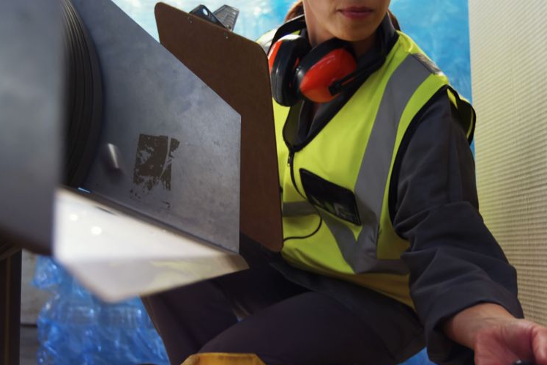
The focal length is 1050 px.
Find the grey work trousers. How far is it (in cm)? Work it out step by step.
Location: (269, 324)
Edge pixels: (145, 305), (397, 355)
Apparent size = sqrt((397 - 145)^2 + (355 - 305)^2) = 257 px
Real size: about 35.6 cm
Depth = focal length * real size / apparent size = 1050 * 35.6 / 257 = 145.4 cm
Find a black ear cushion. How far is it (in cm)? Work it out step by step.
Location: (288, 68)
Edge pixels: (280, 105), (294, 35)
Apparent size = sqrt((294 - 280)^2 + (105 - 35)^2) = 71 px
Real size: about 9.9 cm
Depth = focal length * real size / apparent size = 1050 * 9.9 / 71 = 146.4 cm
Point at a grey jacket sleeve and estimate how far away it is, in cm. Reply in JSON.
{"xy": [446, 231], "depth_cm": 120.5}
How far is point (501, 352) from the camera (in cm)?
102.8
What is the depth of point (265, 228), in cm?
119.8
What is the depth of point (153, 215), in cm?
101.2
